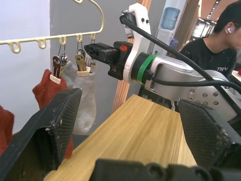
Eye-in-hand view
The spot at pixel column 59, row 145 appears at a camera distance of 6.7 cm.
The vector from the spot at pixel column 179, row 92 to the spot at pixel column 195, row 119 has a length of 12.6 cm.
From the camera's viewpoint, the closer of the spot at pixel column 195, row 119 and the spot at pixel column 233, row 35 is the spot at pixel column 195, row 119.
Between the spot at pixel column 135, row 70 and the spot at pixel column 233, row 35, the distance is 85.8 cm.
In the real scene, the spot at pixel column 149, row 138 and the spot at pixel column 65, row 168 are separated by 26.7 cm, point to point.
The distance from the camera to the spot at pixel column 149, row 138 is 48.2 cm.
Checking the spot at pixel column 65, row 168 against the spot at pixel column 135, row 70, the one with less depth is the spot at pixel column 135, row 70.
From the lens, the spot at pixel column 179, row 92 is about 20.4 cm away.
